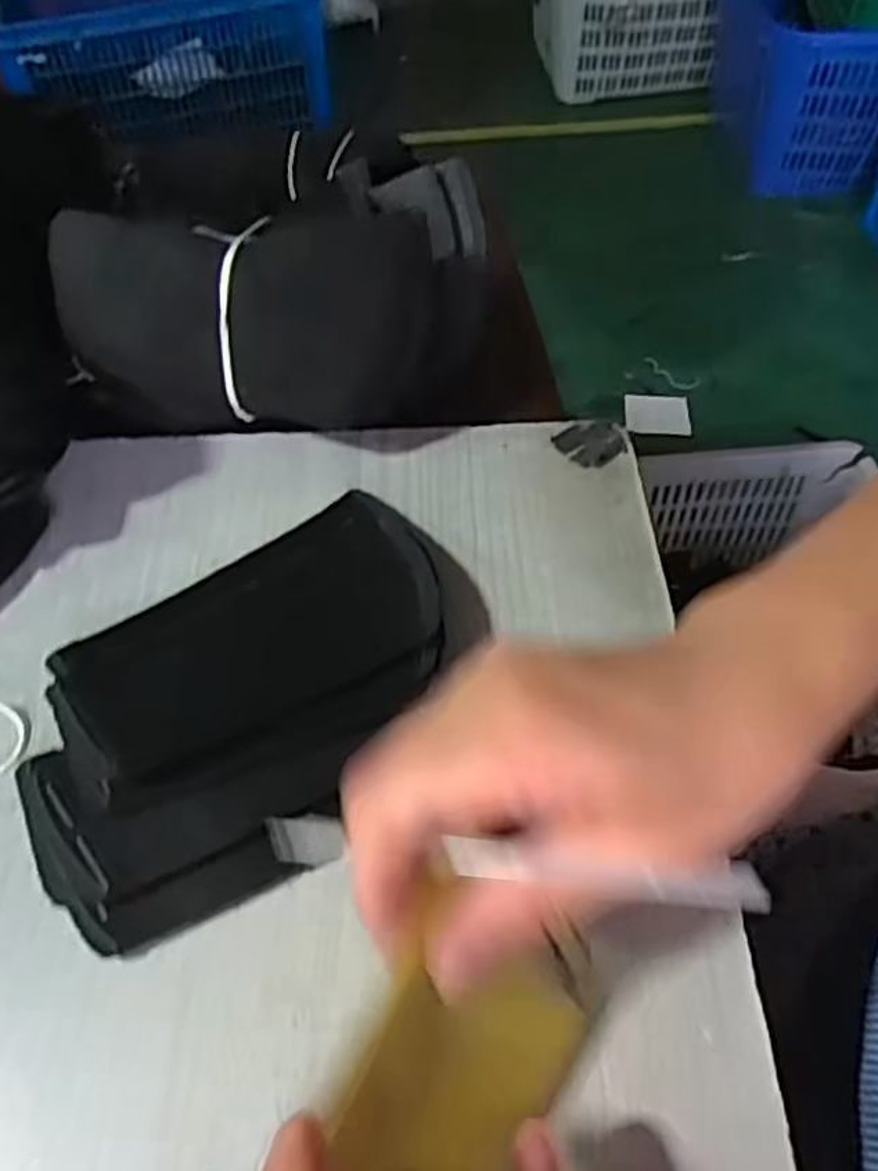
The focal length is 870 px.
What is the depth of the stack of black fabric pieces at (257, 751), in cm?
31.8
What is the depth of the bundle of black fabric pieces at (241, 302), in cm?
40.0
